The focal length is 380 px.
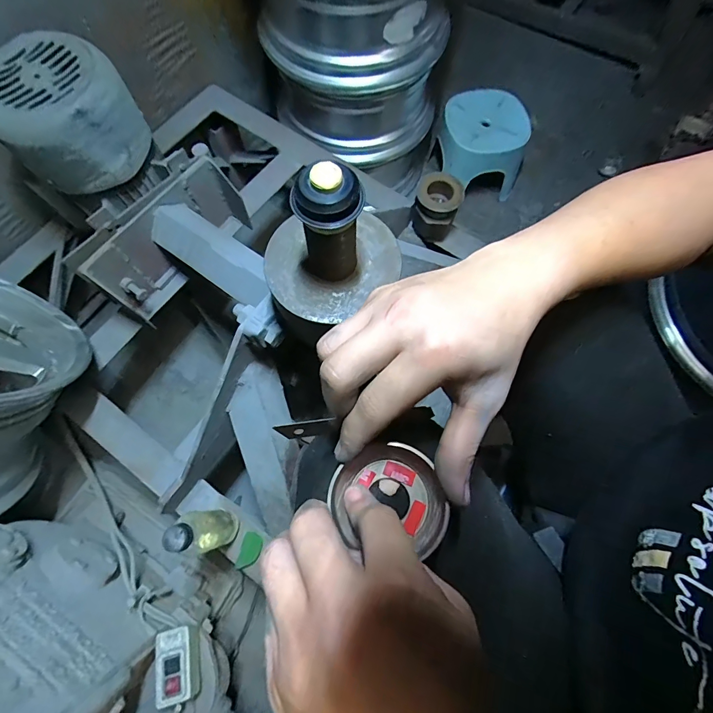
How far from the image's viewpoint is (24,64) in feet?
1.686

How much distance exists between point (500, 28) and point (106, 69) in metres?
1.489

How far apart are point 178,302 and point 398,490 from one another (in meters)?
0.942

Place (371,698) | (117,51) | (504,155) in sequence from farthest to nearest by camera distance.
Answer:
1. (504,155)
2. (117,51)
3. (371,698)

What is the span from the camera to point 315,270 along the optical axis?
0.408 m

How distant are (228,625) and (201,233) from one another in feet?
2.394

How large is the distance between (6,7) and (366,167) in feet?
2.261

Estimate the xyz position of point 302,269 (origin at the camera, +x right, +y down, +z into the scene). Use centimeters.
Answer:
(-5.8, -9.3, 41.1)

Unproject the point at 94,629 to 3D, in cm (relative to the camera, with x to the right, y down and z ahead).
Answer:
(-33.6, 34.9, 49.2)

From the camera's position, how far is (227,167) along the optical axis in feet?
3.348

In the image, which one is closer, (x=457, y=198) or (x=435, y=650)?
(x=435, y=650)

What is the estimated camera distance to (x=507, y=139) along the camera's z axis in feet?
3.217

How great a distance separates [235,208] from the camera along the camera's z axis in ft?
2.504

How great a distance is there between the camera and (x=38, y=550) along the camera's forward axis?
1.773ft

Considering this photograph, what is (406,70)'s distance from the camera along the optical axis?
787 mm

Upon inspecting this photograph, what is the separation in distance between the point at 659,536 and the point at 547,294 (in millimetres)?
198

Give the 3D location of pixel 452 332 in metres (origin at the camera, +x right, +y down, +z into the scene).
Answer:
(0.046, -0.011, 0.183)

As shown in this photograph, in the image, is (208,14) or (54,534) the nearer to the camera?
(54,534)

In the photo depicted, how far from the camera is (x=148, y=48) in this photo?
77.0 centimetres

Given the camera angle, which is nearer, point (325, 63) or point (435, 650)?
point (435, 650)

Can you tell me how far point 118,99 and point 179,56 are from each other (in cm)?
43.2

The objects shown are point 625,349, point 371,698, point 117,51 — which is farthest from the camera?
point 117,51

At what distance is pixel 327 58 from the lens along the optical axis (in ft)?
2.467
